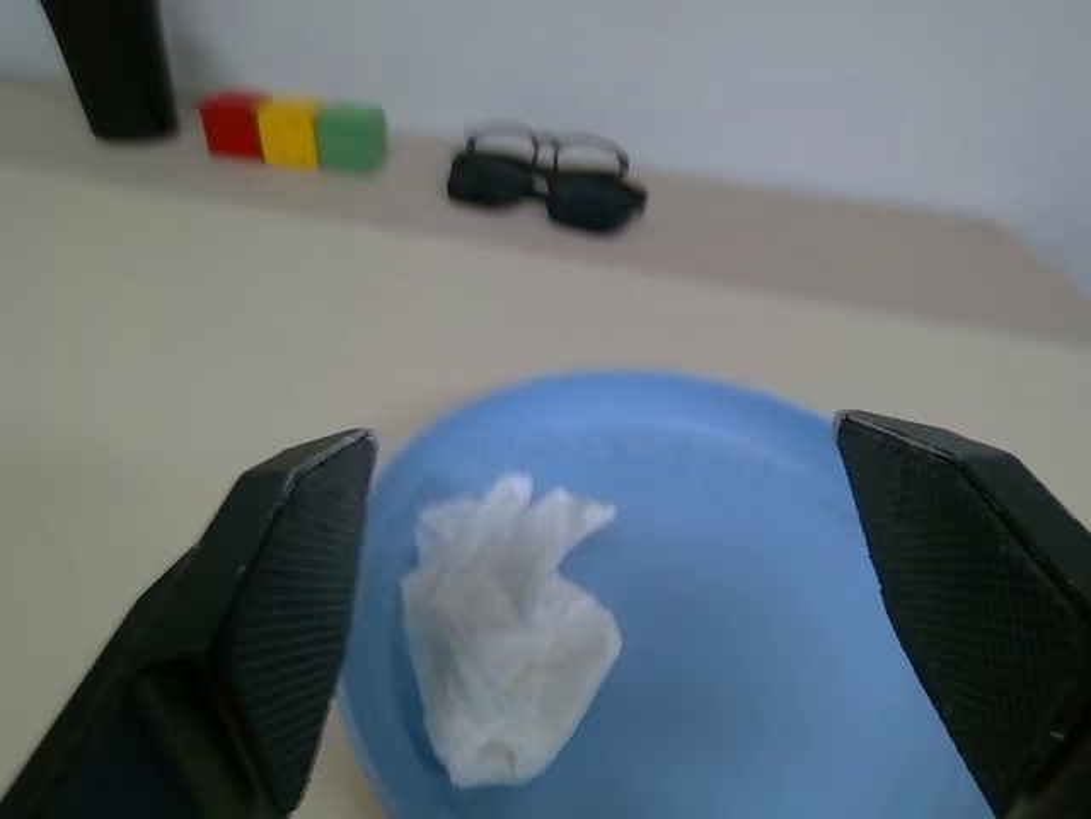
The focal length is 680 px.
The real width of the crumpled white tissue at <513, 633> is roughly 6.0 cm.
Relative to the camera, the crumpled white tissue at <513, 633> sits at a depth of 18.6 cm.
